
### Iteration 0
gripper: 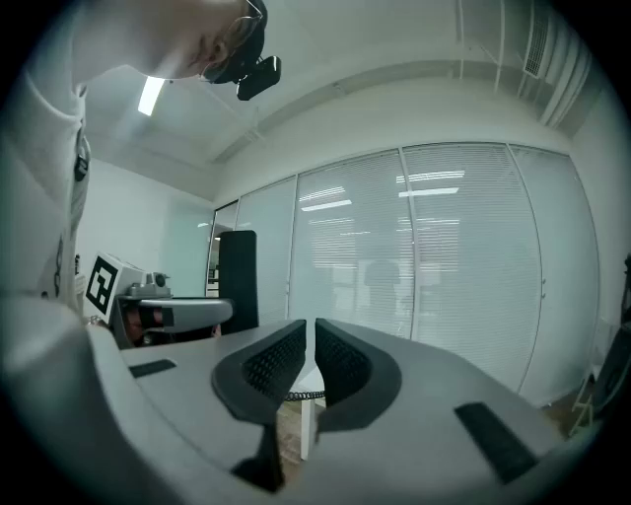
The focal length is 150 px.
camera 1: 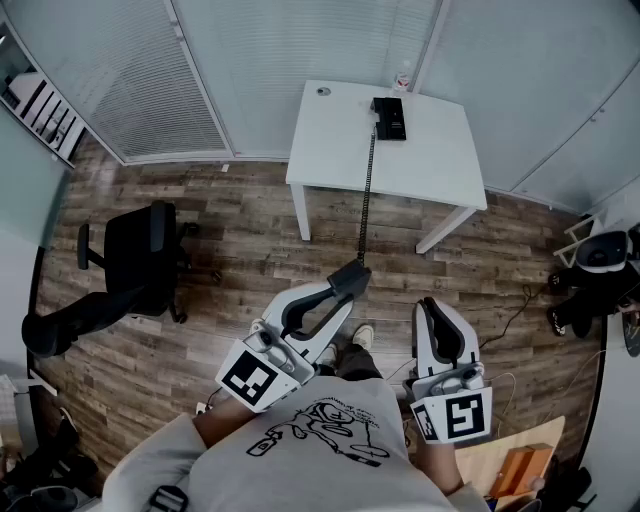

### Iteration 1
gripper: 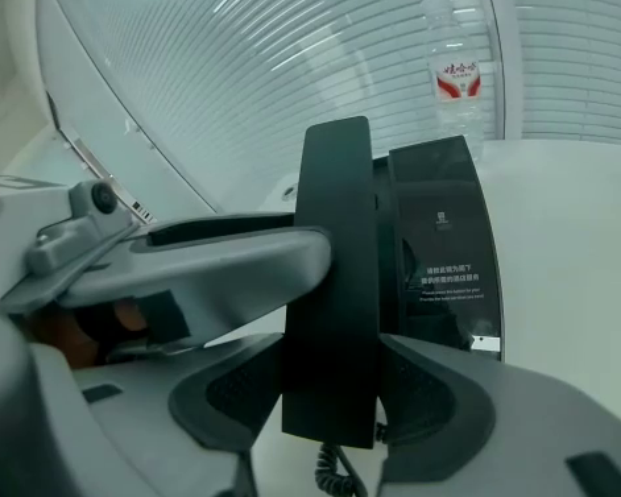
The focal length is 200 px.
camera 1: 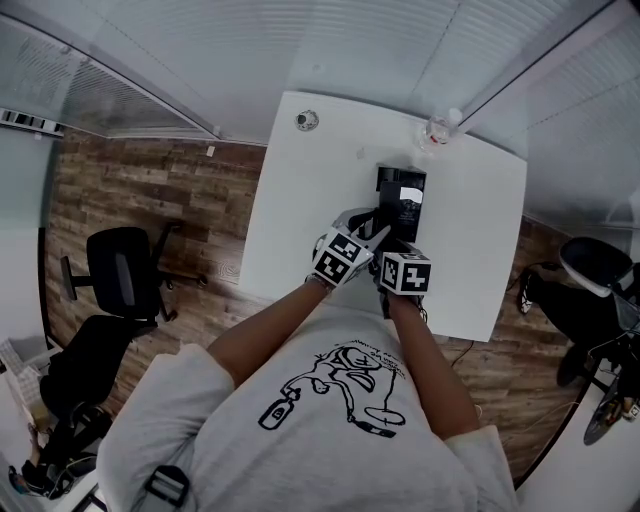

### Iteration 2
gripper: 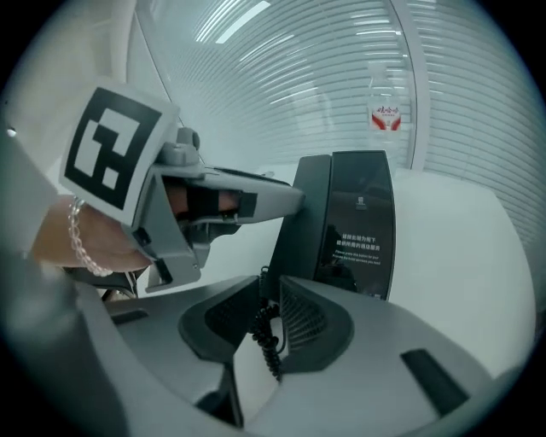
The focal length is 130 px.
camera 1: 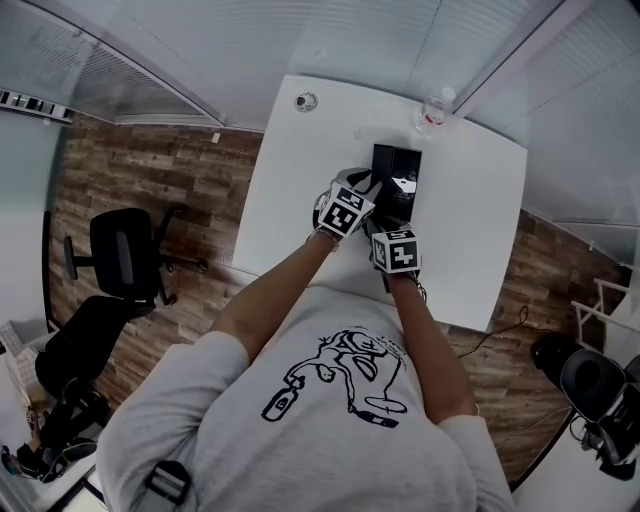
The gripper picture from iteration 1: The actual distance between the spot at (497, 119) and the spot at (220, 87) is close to 0.60 m.
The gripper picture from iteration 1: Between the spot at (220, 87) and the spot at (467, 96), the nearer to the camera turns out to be the spot at (467, 96).
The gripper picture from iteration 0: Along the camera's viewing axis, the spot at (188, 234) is 2.11 m out.
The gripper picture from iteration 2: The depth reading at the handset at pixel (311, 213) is 0.14 m.
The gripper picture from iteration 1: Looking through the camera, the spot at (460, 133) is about 0.18 m away.
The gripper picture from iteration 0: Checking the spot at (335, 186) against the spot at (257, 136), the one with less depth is the spot at (335, 186).
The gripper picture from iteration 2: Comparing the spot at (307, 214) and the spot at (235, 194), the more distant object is the spot at (307, 214).
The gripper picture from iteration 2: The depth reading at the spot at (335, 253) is 0.11 m.
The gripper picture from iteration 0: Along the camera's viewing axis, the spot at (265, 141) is 1.98 m out.
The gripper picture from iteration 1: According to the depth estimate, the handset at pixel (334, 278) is 0.10 m from the camera.
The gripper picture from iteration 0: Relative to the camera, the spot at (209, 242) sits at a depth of 2.44 m.
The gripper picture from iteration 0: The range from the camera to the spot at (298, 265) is 1.37 m.
